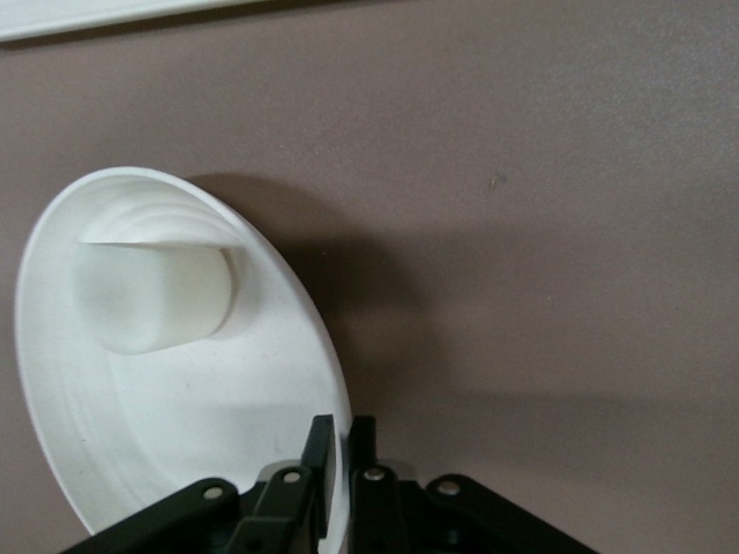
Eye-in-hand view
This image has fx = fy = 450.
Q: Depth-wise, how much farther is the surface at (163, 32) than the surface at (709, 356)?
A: The gap is 4.1 cm.
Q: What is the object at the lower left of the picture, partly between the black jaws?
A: A round white dish
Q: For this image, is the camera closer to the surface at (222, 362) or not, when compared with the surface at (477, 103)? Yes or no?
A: No
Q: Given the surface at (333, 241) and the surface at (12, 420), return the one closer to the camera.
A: The nearer one is the surface at (333, 241).
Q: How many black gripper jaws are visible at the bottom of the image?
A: There are two black gripper jaws visible.
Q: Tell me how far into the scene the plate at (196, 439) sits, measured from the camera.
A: Estimated at 21.5 cm.
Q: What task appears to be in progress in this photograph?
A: The gripper appears to be grasping a dish by its rim in order to move it.
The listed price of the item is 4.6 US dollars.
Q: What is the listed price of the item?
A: 4.6 US dollars
